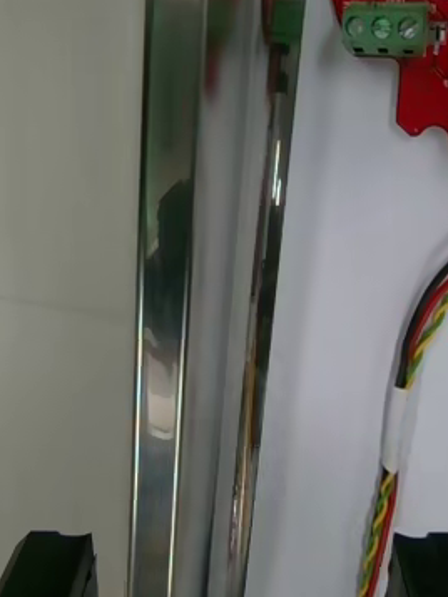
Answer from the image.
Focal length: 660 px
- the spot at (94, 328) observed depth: 17.8cm
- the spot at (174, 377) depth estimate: 14.1cm
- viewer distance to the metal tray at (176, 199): 12.5cm
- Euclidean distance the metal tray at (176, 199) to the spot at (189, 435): 5.5cm
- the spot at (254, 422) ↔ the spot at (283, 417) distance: 0.7cm
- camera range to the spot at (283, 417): 17.5cm
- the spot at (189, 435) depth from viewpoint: 15.1cm
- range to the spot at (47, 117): 15.8cm
